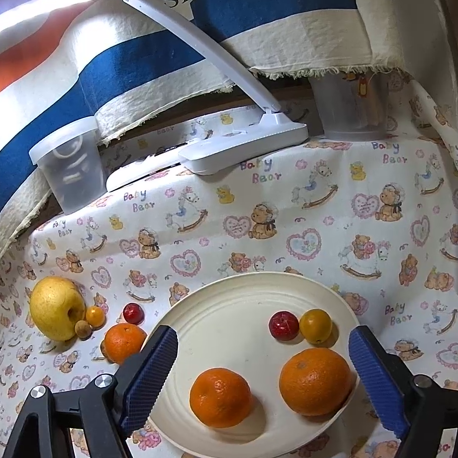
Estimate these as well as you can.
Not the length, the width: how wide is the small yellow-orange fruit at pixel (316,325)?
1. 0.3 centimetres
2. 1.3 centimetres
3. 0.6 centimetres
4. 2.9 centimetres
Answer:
4
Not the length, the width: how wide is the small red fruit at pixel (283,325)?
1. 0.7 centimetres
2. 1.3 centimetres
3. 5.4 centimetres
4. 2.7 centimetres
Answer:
4
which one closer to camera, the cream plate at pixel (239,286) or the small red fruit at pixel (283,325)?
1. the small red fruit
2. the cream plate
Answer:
1
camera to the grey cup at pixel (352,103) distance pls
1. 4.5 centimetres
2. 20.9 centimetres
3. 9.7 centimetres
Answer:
2
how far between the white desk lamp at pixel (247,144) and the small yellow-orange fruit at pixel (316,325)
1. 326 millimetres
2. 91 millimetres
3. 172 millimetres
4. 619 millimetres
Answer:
3
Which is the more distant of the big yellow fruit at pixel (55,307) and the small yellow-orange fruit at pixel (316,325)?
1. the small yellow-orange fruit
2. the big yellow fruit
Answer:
2
